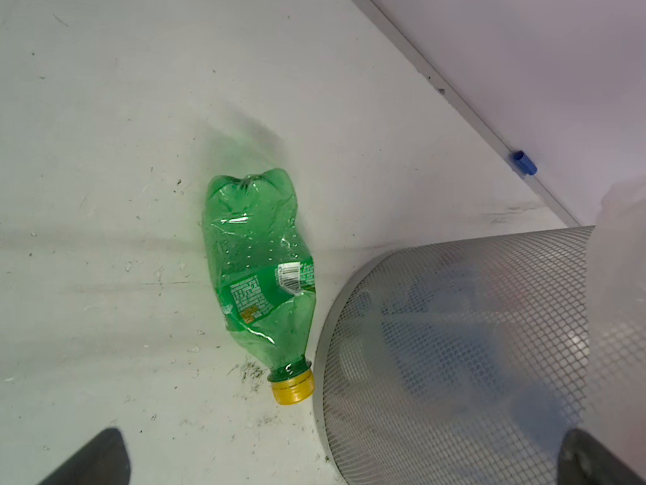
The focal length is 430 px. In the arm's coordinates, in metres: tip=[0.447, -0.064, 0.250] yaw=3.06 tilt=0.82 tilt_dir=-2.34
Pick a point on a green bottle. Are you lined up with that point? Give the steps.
Green bottle: pixel (259, 261)
Going straight down, the gripper lands at: (144, 338)
Gap right in the picture ≈ 0.064 m
Gap up in the picture ≈ 0.046 m
Picture right, in the arm's axes = (cos(yaw), sin(yaw)) = (cos(3.06), sin(3.06)) = (-0.997, 0.082)
Picture up, in the arm's axes = (-sin(yaw), cos(yaw)) = (-0.082, -0.997)
Move = gap right * picture right + gap up * picture up = 0.064 * (-0.997, 0.082) + 0.046 * (-0.082, -0.997) = (-0.068, -0.041) m
New position = tip + move = (0.447, -0.064) + (-0.068, -0.041) = (0.379, -0.105) m
Length of the move = sqrt((-0.068)^2 + (-0.041)^2) = 0.079 m
Lined up (within 0.02 m)? 0.079 >= 0.02, so no
